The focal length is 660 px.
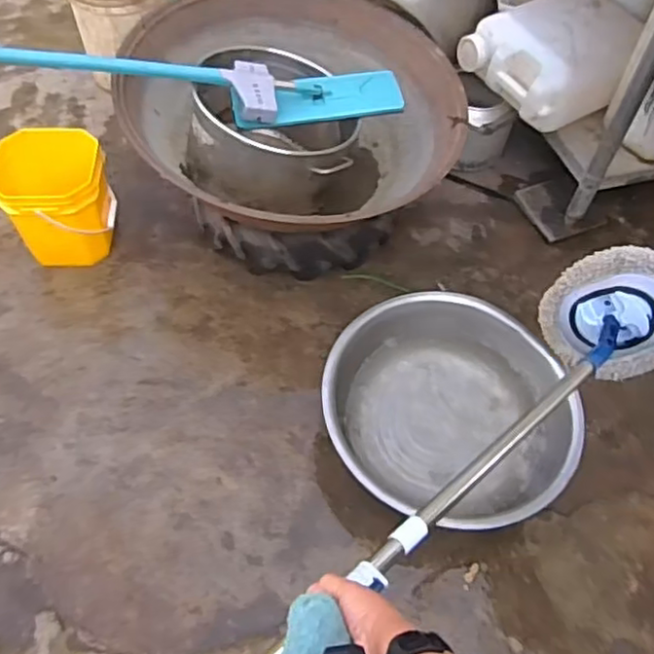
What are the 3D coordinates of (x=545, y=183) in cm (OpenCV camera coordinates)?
(65.4, -43.0, 197.4)

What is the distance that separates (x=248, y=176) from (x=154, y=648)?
1013 millimetres

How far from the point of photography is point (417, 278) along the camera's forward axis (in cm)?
176.7

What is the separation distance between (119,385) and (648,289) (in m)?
1.114

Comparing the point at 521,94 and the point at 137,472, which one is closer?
the point at 137,472

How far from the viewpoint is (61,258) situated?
5.342ft

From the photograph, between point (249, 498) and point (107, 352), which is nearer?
point (249, 498)

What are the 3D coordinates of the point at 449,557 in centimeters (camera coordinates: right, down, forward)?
(24.9, 46.9, 134.4)

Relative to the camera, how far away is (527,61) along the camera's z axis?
1.683 meters

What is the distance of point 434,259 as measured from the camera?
5.939 ft

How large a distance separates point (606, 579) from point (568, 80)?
1193mm

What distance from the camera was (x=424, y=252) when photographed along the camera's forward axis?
1824mm

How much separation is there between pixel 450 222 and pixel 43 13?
1.623 m

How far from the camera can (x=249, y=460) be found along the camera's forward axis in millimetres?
1457

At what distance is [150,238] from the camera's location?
177.1cm

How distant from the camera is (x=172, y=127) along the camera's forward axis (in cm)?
166.3

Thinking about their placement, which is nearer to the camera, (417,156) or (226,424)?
(226,424)

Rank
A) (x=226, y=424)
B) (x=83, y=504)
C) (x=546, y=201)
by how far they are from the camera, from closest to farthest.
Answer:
(x=83, y=504) → (x=226, y=424) → (x=546, y=201)

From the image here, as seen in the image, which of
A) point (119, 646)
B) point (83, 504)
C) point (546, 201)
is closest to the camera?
point (119, 646)

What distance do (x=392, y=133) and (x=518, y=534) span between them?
1.072 metres

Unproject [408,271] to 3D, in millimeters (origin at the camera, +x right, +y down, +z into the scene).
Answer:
(220, -151, 1782)

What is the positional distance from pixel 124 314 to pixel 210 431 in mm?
383

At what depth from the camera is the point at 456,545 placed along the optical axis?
1.354m
